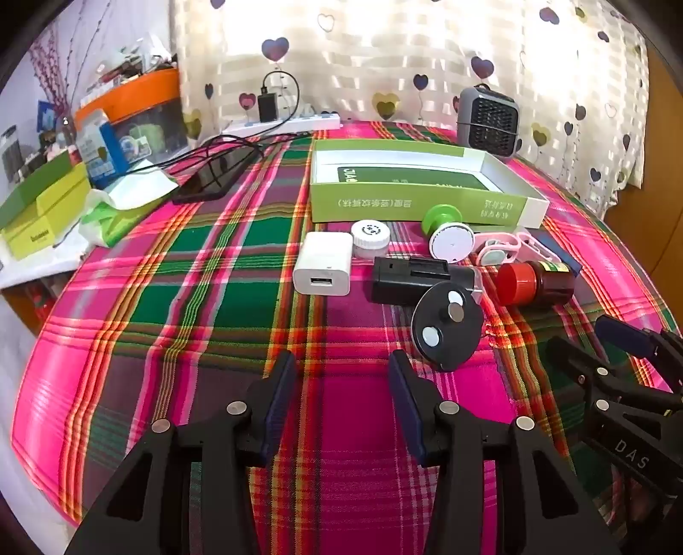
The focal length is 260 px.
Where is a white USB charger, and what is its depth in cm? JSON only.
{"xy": [322, 265], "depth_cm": 14.8}
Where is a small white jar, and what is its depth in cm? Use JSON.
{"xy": [370, 238], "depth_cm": 16.9}
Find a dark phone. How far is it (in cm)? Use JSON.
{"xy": [214, 179], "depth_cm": 27.8}
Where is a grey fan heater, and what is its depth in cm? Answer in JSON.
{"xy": [487, 122], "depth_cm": 32.2}
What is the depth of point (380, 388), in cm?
11.8
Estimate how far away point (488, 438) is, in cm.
6.1
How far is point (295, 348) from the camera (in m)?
0.134
